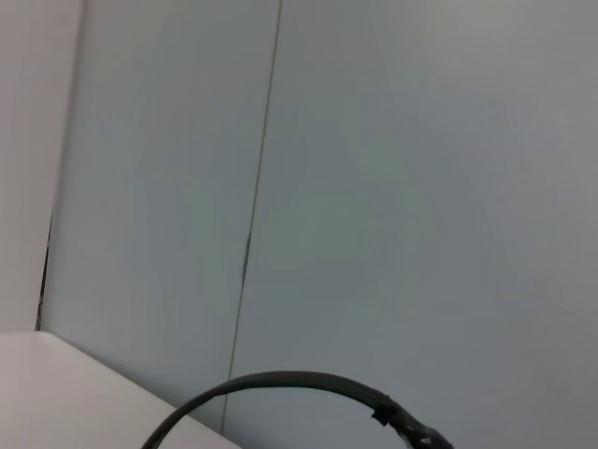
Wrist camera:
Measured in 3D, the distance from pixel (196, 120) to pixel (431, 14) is 11 in.
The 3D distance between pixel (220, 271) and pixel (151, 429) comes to 7 in.
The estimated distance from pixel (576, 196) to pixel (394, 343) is 7 in.
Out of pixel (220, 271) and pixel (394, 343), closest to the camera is pixel (394, 343).
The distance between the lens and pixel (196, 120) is 25 in.
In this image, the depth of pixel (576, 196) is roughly 15 in.
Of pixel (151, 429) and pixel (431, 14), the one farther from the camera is pixel (151, 429).
